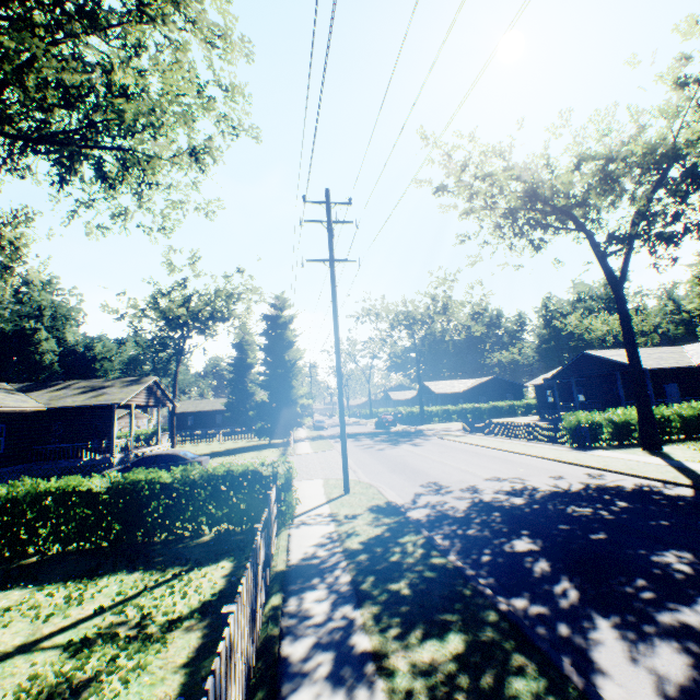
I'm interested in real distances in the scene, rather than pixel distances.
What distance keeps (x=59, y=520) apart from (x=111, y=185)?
12.8 meters

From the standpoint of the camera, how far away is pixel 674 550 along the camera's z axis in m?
6.67

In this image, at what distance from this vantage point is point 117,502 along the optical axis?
28.7ft

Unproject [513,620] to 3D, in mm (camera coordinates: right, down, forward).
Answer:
(2228, 3689, 4770)

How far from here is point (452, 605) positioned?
523 cm

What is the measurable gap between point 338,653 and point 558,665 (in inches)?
99.9

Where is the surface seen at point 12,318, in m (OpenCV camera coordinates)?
(-33.56, -3.10, 34.81)

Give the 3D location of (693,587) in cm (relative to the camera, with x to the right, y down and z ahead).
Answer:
(532, 368, 541)

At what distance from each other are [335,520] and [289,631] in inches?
189

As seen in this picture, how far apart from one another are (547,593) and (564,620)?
0.72 meters

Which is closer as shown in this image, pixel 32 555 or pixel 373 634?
pixel 373 634

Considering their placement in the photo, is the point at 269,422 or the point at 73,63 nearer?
the point at 73,63

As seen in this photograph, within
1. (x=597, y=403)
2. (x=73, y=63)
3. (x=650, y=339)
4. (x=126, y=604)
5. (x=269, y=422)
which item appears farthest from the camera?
(x=650, y=339)

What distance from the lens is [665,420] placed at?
66.5 feet

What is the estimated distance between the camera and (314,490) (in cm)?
1333

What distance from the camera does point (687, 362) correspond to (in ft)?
90.7

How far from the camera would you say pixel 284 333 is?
126 ft

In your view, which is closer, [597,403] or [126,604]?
[126,604]

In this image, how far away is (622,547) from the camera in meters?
6.96

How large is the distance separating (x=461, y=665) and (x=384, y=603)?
62.8 inches

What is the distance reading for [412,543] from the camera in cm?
766

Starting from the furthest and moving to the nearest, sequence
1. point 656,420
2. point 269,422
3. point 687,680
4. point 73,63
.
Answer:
point 269,422 → point 656,420 → point 73,63 → point 687,680

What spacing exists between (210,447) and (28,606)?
31806mm
